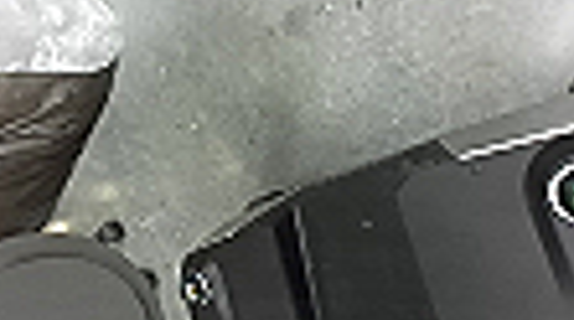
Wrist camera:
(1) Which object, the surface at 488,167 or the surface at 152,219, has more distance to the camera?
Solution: The surface at 152,219
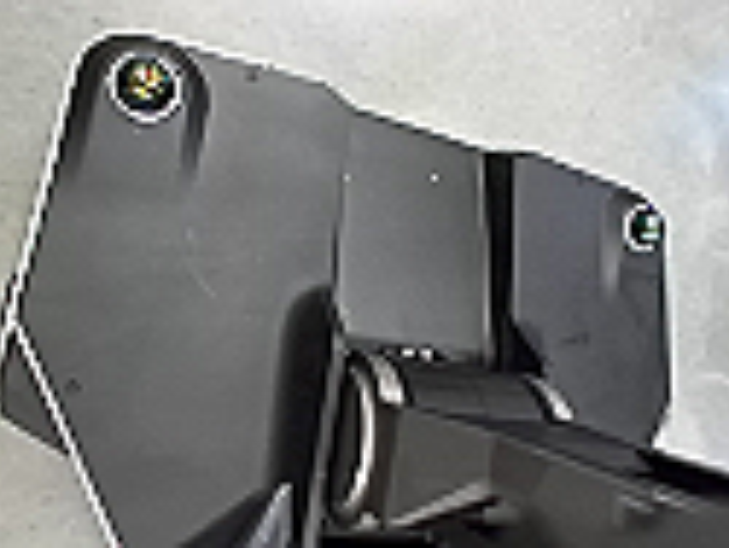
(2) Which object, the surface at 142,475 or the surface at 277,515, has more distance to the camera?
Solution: The surface at 142,475
